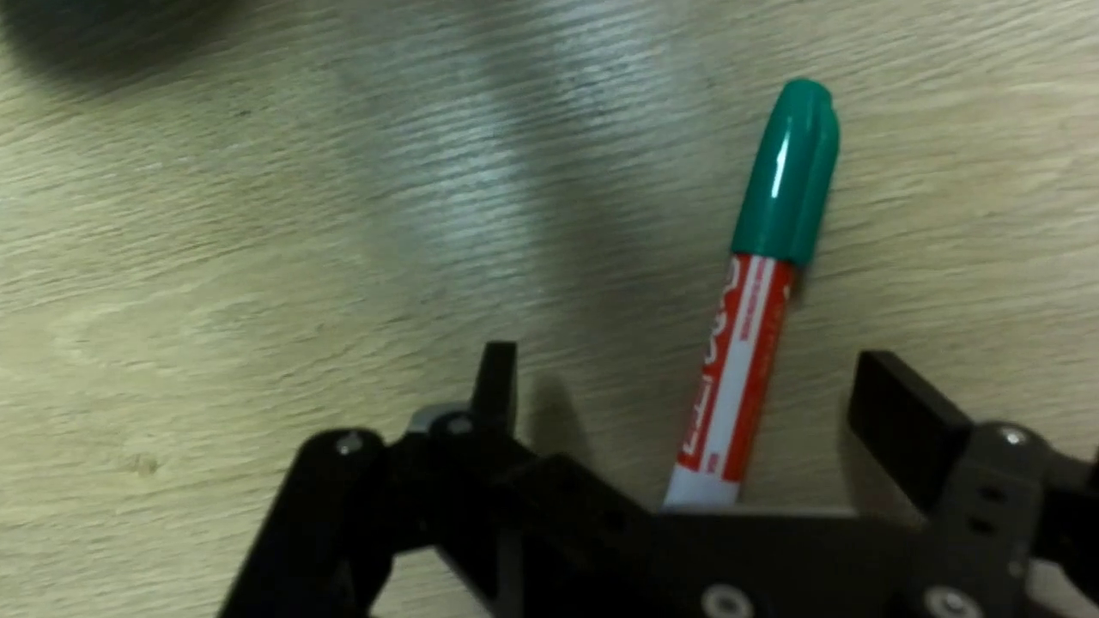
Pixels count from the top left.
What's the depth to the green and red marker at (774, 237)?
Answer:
16.9cm
